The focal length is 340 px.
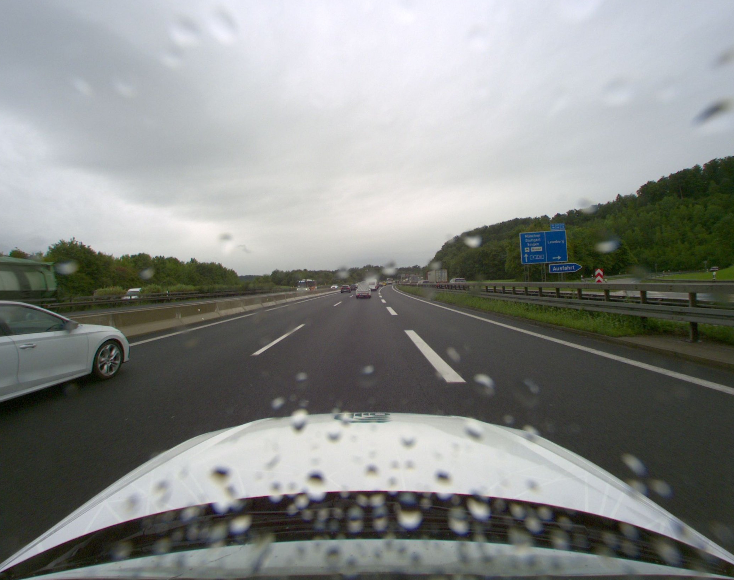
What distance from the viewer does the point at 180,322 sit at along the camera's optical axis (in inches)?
533

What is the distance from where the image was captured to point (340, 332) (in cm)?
1132

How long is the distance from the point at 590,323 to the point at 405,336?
5.41 metres

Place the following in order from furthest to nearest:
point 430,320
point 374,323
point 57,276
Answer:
point 57,276 → point 430,320 → point 374,323

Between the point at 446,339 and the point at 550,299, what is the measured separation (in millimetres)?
5946

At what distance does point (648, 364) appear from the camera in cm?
629

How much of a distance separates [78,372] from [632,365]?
9.30 metres

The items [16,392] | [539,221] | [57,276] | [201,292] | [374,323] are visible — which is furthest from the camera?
[539,221]

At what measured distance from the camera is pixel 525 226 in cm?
7532

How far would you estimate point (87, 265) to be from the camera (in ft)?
188

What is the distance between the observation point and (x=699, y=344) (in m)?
7.48

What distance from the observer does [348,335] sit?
10490 millimetres

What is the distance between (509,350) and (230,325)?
10.4m

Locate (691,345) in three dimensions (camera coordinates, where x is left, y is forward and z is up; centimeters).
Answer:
(-689, 751, -116)

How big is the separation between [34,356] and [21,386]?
0.38 meters

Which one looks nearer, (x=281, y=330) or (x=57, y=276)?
(x=281, y=330)

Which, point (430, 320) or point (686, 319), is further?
point (430, 320)

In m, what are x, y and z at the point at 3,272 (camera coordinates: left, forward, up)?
(15.98, 14.57, 0.77)

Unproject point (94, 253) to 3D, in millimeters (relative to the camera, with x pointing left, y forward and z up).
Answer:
(51092, 62614, 6646)

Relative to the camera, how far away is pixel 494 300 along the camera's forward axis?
1929cm

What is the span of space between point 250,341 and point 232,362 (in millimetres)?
2641

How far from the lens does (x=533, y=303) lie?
14.4 metres

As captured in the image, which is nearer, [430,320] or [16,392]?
[16,392]
